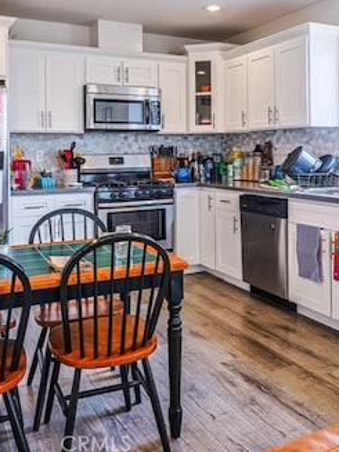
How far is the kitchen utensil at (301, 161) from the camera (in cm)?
403.1
